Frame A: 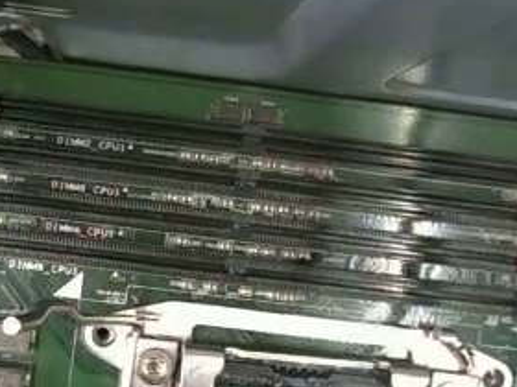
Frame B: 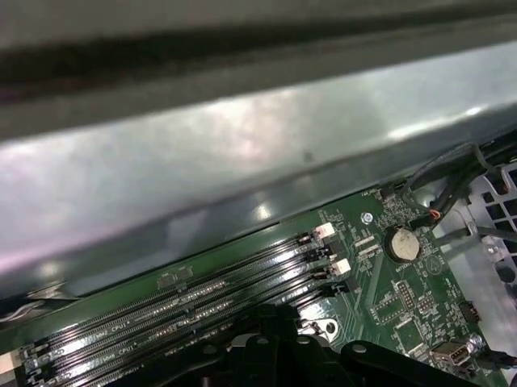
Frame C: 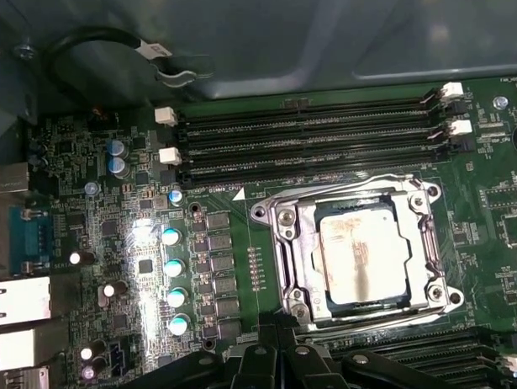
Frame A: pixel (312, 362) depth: 17.4 centimeters
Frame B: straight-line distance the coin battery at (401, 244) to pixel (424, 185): 7.0 centimeters
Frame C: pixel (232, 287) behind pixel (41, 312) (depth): 2.9 centimeters
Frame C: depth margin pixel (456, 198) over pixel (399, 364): 7.8 centimeters
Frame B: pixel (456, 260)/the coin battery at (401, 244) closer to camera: The coin battery at (401, 244)
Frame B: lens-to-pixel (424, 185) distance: 24.0 centimeters
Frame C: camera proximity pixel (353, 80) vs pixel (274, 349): Pixel (274, 349)
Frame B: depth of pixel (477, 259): 23.3 centimeters
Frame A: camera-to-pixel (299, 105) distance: 17.9 centimeters
